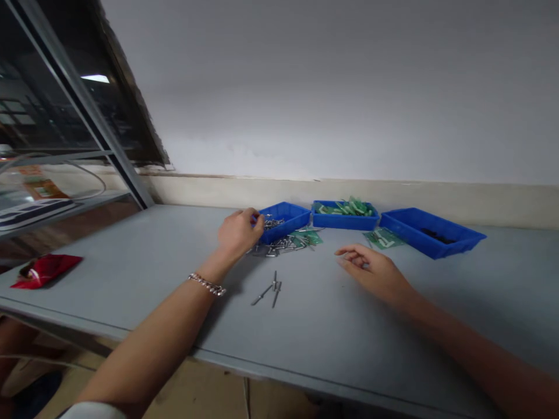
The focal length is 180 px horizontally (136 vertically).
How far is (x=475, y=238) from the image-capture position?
32.6 centimetres

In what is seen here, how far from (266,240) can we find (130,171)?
50.1cm

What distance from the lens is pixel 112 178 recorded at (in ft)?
2.06

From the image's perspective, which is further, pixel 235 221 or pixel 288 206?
pixel 288 206

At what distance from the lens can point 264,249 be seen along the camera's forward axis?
364 mm

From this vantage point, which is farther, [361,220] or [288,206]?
[288,206]

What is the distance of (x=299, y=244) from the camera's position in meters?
0.38

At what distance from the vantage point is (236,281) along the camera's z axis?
294mm

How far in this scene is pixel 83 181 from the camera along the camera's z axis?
661 millimetres

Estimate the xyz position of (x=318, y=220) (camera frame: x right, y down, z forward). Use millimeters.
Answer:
(91, 35, 420)

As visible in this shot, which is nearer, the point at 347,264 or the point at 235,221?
the point at 347,264

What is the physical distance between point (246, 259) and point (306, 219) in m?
0.18

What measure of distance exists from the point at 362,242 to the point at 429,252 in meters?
0.11

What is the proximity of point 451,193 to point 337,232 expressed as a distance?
0.28 metres

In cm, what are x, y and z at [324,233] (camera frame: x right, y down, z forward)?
(10.5, 7.2, 41.4)

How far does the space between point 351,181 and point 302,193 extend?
12.9cm

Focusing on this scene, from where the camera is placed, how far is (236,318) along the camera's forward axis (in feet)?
0.80

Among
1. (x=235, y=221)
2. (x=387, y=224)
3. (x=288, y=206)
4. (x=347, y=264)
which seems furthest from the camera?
(x=288, y=206)

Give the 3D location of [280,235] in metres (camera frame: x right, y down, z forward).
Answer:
(0.002, 0.075, 0.392)

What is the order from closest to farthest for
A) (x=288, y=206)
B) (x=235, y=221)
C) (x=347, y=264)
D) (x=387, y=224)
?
(x=347, y=264) < (x=235, y=221) < (x=387, y=224) < (x=288, y=206)

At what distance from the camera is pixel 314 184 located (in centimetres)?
46.6

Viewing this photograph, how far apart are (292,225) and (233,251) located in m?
0.17

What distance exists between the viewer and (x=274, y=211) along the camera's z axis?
46.4 cm
